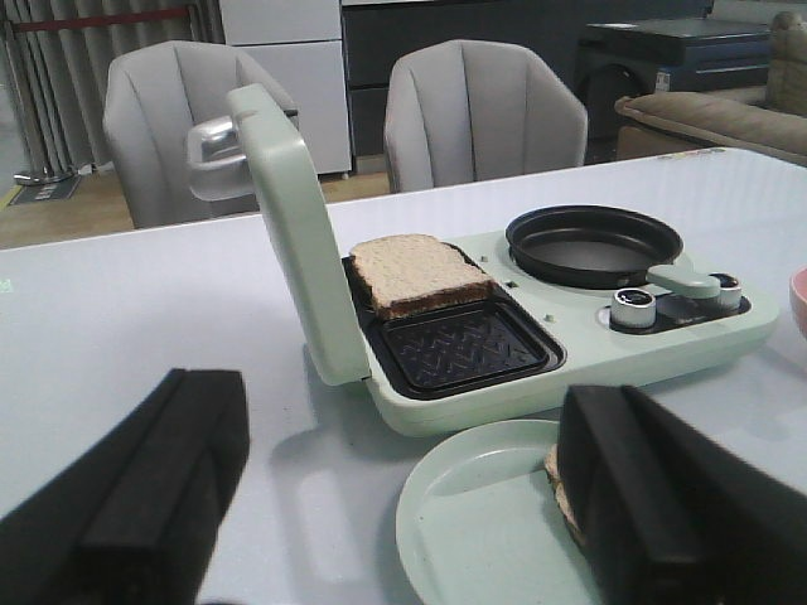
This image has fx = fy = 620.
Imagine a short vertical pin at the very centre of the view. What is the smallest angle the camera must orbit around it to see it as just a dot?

61°

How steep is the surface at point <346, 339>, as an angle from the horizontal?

88°

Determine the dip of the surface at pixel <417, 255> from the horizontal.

1°

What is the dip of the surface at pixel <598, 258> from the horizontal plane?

3°

